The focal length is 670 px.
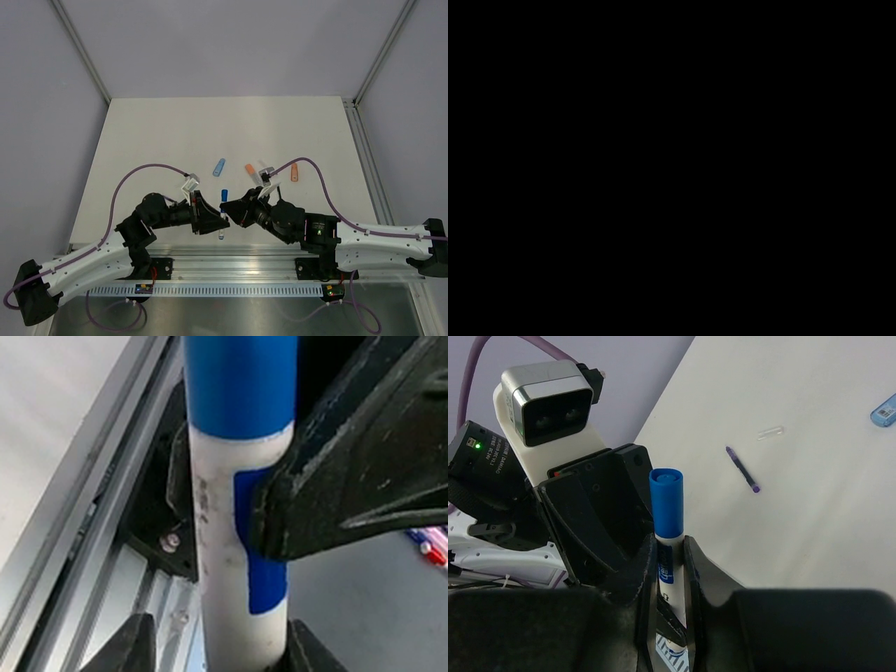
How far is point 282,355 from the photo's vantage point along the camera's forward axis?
0.089m

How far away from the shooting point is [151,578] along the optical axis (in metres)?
0.457

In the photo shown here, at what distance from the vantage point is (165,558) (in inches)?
18.15

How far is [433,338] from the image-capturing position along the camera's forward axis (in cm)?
10.1

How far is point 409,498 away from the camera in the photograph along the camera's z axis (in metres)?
0.118

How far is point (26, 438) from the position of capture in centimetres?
44.2

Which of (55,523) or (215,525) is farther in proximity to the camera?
(55,523)

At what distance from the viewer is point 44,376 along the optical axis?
48.3 cm

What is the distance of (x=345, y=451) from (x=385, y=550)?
25.57 inches

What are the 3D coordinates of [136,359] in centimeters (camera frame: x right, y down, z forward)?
(-7.4, -12.3, 58.2)

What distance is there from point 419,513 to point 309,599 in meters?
0.469

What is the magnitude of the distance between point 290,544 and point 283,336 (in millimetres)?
30

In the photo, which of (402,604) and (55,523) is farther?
(402,604)

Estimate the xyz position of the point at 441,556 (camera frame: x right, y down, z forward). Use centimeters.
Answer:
(26.3, 6.4, 79.9)

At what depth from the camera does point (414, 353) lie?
0.100 meters

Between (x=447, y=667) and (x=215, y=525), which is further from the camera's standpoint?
(x=447, y=667)

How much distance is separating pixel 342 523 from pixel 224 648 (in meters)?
0.033

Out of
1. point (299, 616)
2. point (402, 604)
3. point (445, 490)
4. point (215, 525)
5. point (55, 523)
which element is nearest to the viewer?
point (215, 525)

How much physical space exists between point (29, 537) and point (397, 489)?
1.069 ft

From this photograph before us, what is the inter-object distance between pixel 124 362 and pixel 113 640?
1.528 ft

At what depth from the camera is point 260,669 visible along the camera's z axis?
0.123 metres

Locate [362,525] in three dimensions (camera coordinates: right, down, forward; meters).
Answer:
(0.023, 0.004, 0.109)

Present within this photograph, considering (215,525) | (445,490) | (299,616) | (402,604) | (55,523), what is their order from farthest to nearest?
1. (402,604)
2. (299,616)
3. (55,523)
4. (445,490)
5. (215,525)
